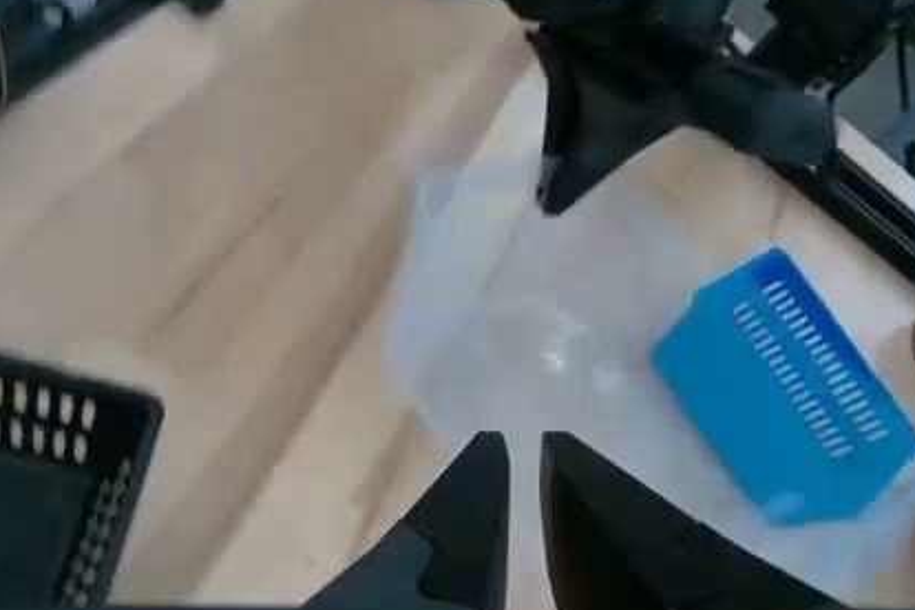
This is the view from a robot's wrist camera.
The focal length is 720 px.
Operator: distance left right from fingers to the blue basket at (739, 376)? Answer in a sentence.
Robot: The horizontal offset in the image from the tool tip to the blue basket at (739, 376) is 0.143 m to the right.
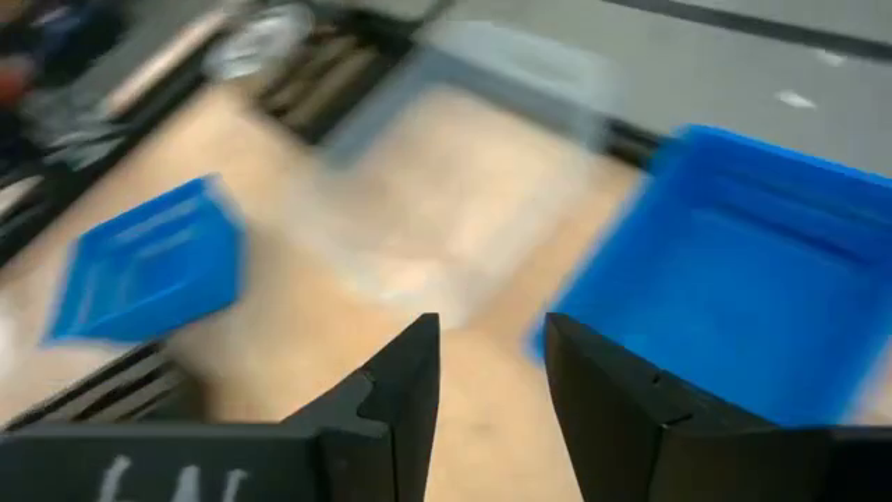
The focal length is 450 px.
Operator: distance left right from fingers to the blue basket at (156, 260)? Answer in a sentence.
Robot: The horizontal offset in the image from the tool tip to the blue basket at (156, 260) is 0.297 m to the left.
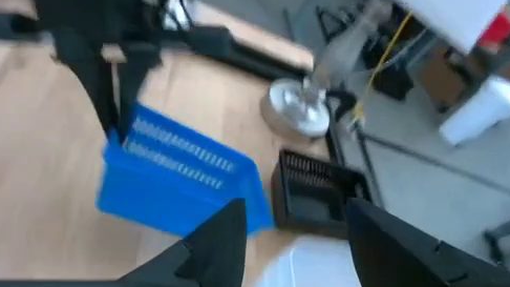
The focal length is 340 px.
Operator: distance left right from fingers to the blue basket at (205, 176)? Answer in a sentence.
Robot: The horizontal offset in the image from the tool tip to the blue basket at (205, 176) is 0.075 m to the left.
